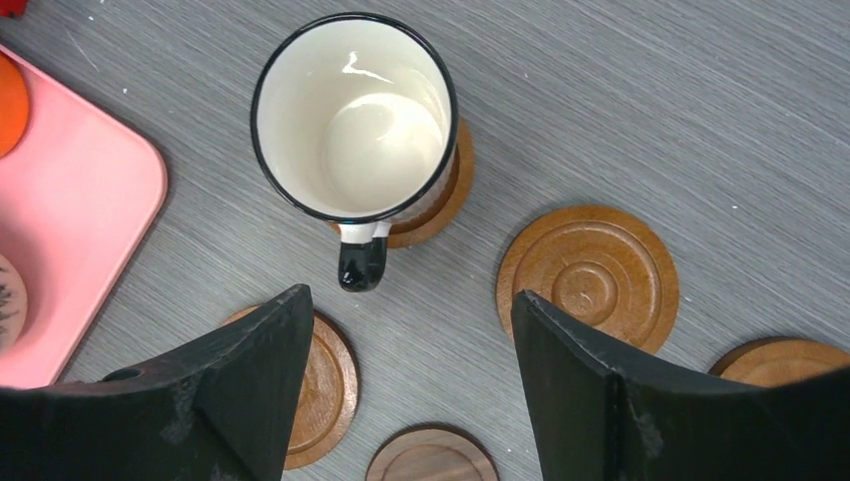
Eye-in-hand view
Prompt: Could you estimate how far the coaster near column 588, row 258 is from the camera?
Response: 26.7 centimetres

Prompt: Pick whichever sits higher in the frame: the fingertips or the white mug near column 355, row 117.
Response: The white mug near column 355, row 117

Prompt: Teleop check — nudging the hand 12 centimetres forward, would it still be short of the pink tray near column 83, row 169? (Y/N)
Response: Y

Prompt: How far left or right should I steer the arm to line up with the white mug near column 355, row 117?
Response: Left 3.7 centimetres

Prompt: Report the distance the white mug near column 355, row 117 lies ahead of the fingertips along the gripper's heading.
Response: 15.3 centimetres

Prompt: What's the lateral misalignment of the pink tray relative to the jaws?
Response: Left 23.0 centimetres

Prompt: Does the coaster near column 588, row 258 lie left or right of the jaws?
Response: Right

